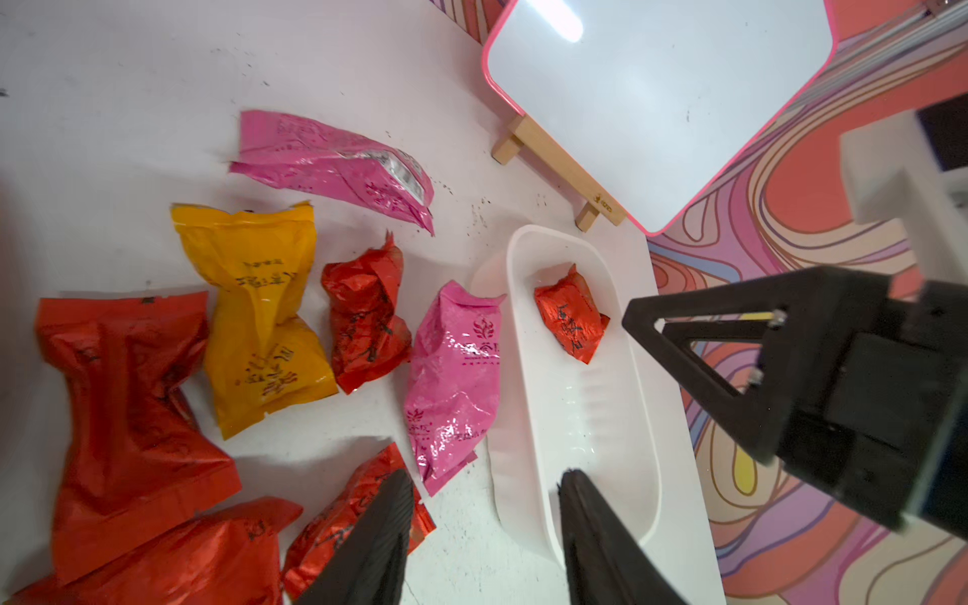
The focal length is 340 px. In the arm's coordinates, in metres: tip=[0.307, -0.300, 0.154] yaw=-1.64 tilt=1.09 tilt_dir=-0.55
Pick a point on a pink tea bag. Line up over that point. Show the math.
Pink tea bag: pixel (455, 362)
Going straight down, the gripper lands at: (320, 478)
Error right in the picture ≈ 0.047 m
Error up in the picture ≈ 0.058 m
Picture right, in the arm's axes = (cos(yaw), sin(yaw)) = (cos(-1.64), sin(-1.64)) = (-0.069, -0.998)
Picture up, in the arm's axes = (-sin(yaw), cos(yaw)) = (0.998, -0.069)
Move = error right × picture right + error up × picture up = 0.047 × (-0.069, -0.998) + 0.058 × (0.998, -0.069) = (0.055, -0.051) m
New position = tip + move = (0.307, -0.300) + (0.055, -0.051) = (0.362, -0.351) m
Length of the move = √(0.055² + (-0.051)²) = 0.075 m
Lined up to begin with (within 0.02 m)? 0.075 ≥ 0.02, so no
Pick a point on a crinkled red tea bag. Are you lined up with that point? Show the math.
Crinkled red tea bag: pixel (572, 318)
Going straight down, the gripper lands at: (320, 478)
Error right in the picture ≈ 0.211 m
Error up in the picture ≈ 0.135 m
Picture right, in the arm's axes = (cos(yaw), sin(yaw)) = (cos(-1.64), sin(-1.64)) = (-0.069, -0.998)
Picture up, in the arm's axes = (-sin(yaw), cos(yaw)) = (0.998, -0.069)
Move = error right × picture right + error up × picture up = 0.211 × (-0.069, -0.998) + 0.135 × (0.998, -0.069) = (0.120, -0.220) m
New position = tip + move = (0.307, -0.300) + (0.120, -0.220) = (0.427, -0.520) m
Length of the move = √(0.120² + (-0.220)²) = 0.251 m
Lined up (within 0.02 m)? 0.251 ≥ 0.02, so no
